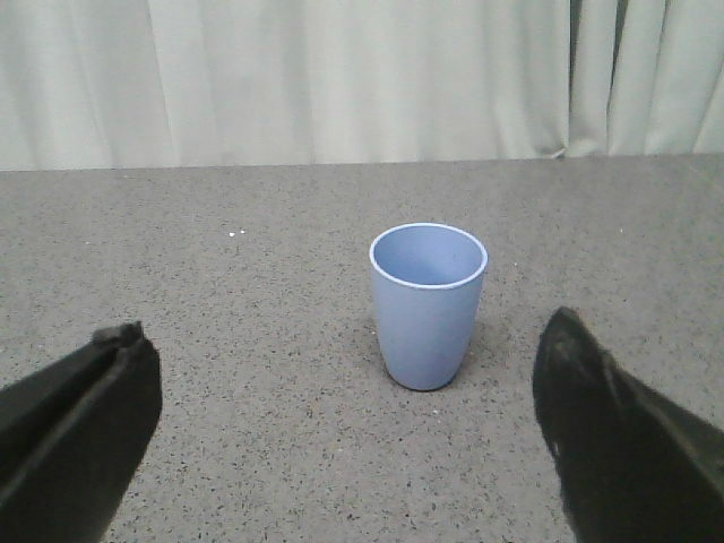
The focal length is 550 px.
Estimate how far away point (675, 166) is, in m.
0.732
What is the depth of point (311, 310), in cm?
48.8
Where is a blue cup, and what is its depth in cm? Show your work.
Pixel: (428, 265)
Edge pixels: (428, 223), (428, 389)
Apparent size = 389 - 223 = 166 px
Physical size ≈ 12.0 cm
Distance from the camera = focal length × physical size / apparent size = 550 × 12.0 / 166 = 39.8 cm
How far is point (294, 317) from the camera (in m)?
0.481
